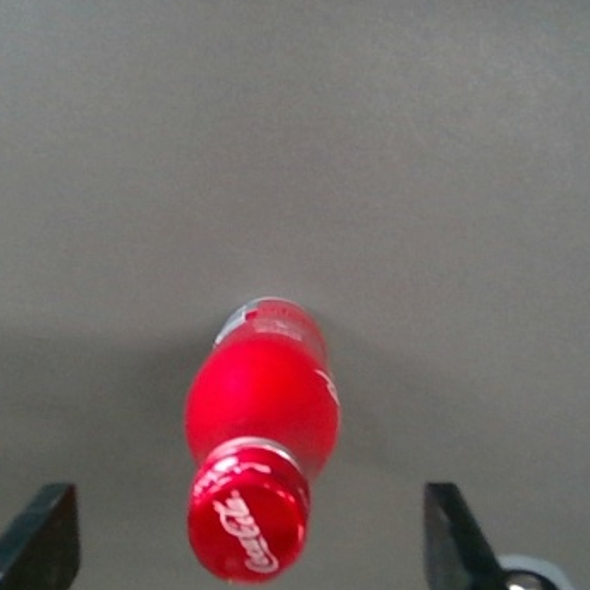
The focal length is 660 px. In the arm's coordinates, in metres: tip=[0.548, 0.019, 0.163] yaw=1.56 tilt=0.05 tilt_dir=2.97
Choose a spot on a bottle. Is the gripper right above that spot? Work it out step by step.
Bottle: at (263, 406)
Spot straight below the gripper: (242, 501)
Offset right in the image ≈ 0.004 m
Offset up in the image ≈ 0.016 m
Image right, in the arm's axes = (cos(yaw), sin(yaw)) = (cos(1.56), sin(1.56)) = (0.011, 1.000)
Image up, in the arm's axes = (-sin(yaw), cos(yaw)) = (-1.000, 0.011)
Move = offset right * image right + offset up * image up = 0.004 * (0.011, 1.000) + 0.016 * (-1.000, 0.011) = (-0.016, 0.004) m
Goal = tip + move = (0.548, 0.019) + (-0.016, 0.004) = (0.532, 0.023) m
Distance to move = sqrt((-0.016)^2 + 0.004^2) = 0.016 m
Lined up (within 0.02 m)? 0.016 < 0.02, so yes
